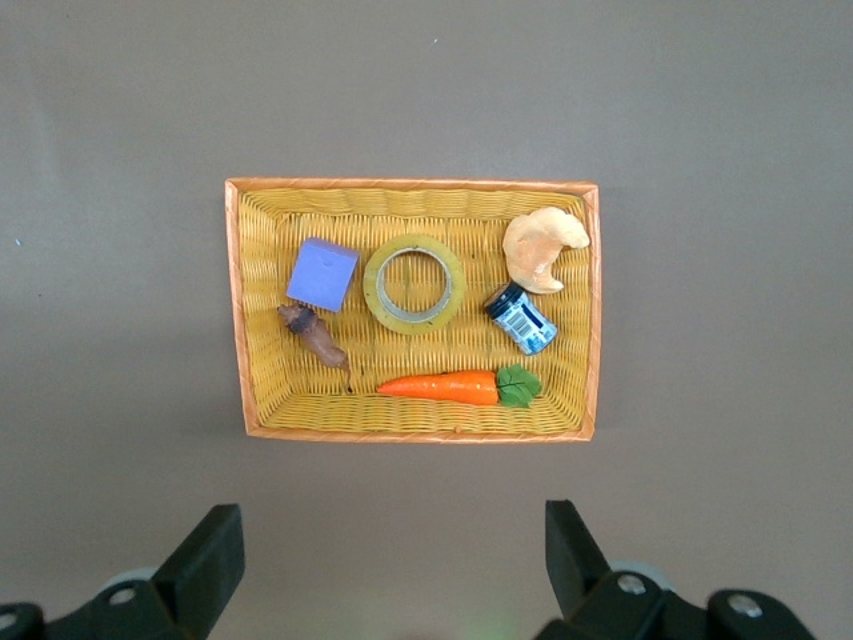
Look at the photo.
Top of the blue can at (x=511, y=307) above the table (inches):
1.8
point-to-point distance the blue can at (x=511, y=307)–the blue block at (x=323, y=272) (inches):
8.2
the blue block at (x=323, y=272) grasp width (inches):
2.3
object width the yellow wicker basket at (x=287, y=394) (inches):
15.6
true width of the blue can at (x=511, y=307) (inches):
1.7
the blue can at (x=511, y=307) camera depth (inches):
22.7
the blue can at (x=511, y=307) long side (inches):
3.1
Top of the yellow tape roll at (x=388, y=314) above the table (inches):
1.9
